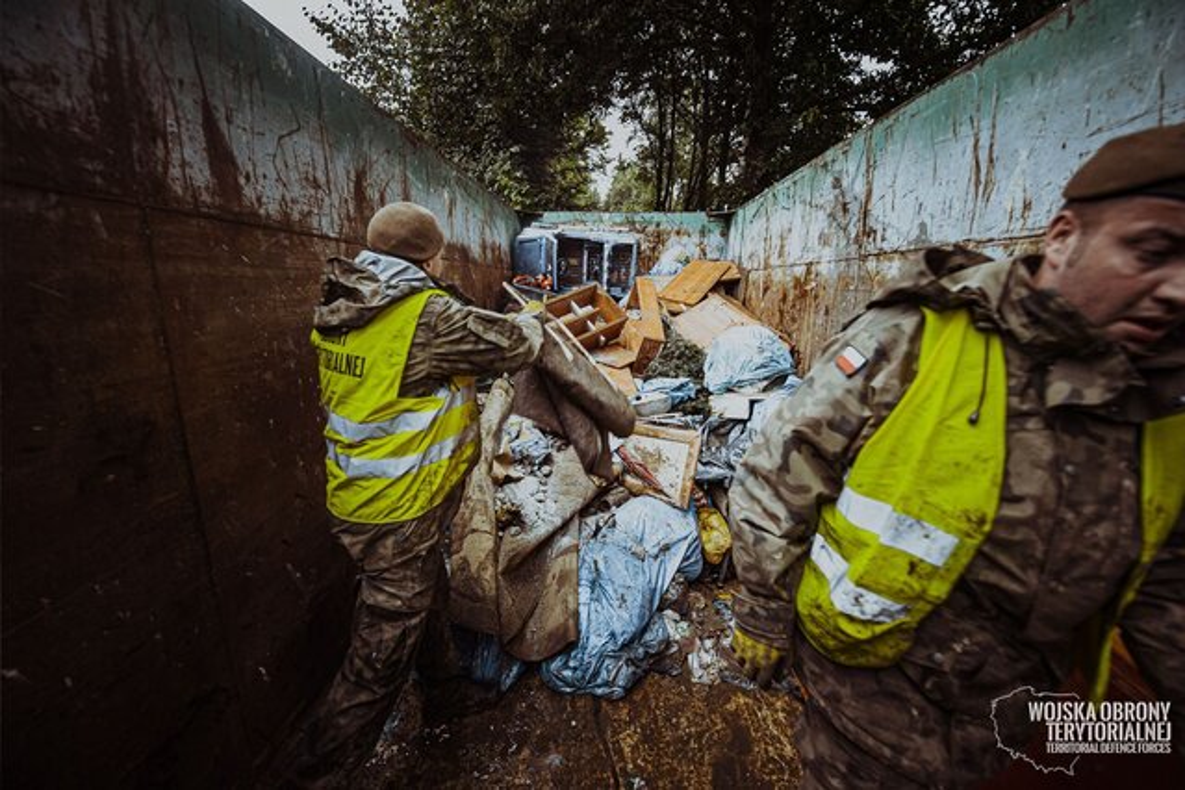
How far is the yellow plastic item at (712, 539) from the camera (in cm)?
291.2
